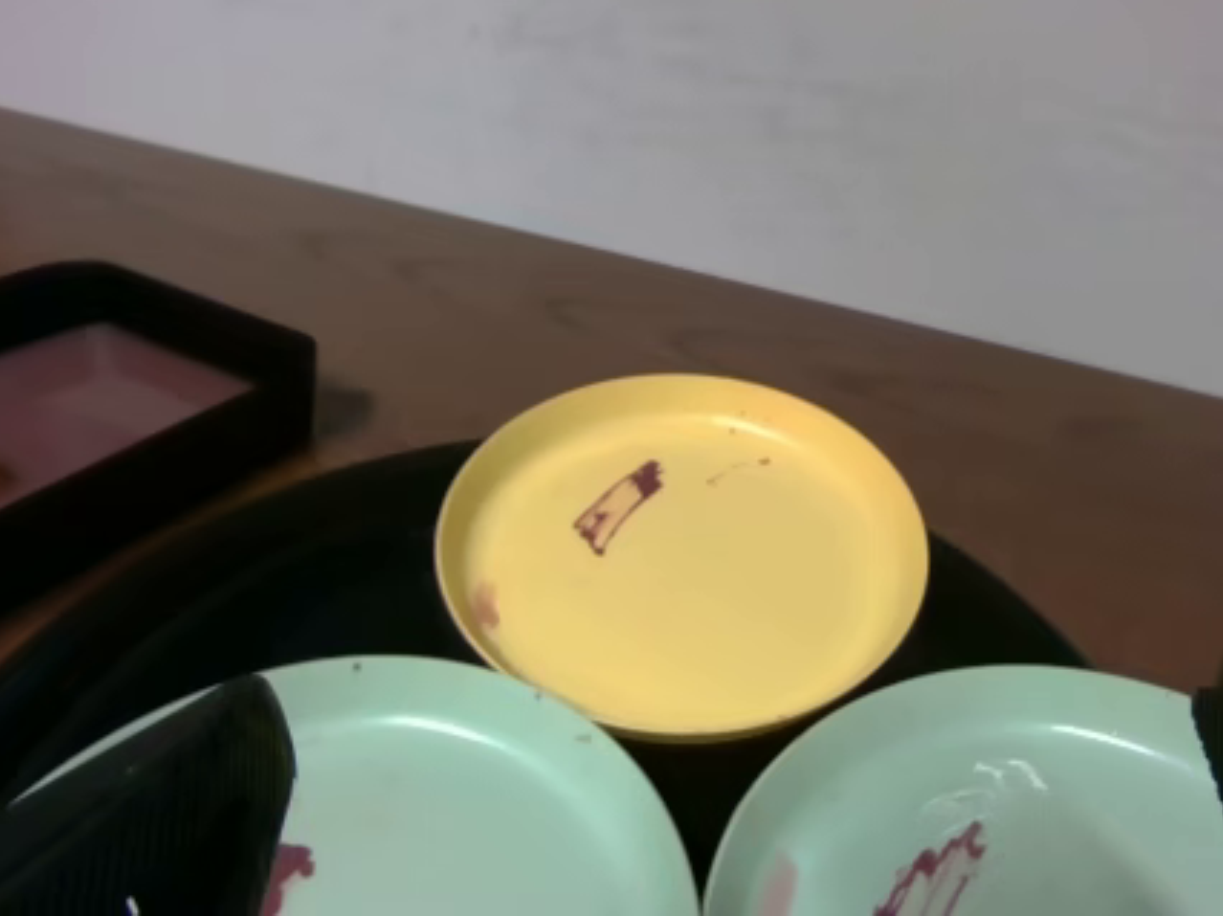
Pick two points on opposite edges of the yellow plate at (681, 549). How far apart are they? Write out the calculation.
Physical size ~ 17.8 cm
Edges: (483, 444), (885, 659)
Size in the image = sqrt((885 - 483)**2 + (659 - 444)**2) = 456 px
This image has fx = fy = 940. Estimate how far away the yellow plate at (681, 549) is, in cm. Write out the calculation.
Distance from the camera = focal length * physical size / size in the image = 940 * 17.8 / 456 = 36.7 cm
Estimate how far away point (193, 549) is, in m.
0.340
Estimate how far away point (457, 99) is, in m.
0.685
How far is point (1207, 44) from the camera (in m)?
0.503
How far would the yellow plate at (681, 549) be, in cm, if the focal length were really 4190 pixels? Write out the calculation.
Distance from the camera = focal length * physical size / size in the image = 4190 * 17.8 / 456 = 163.6 cm
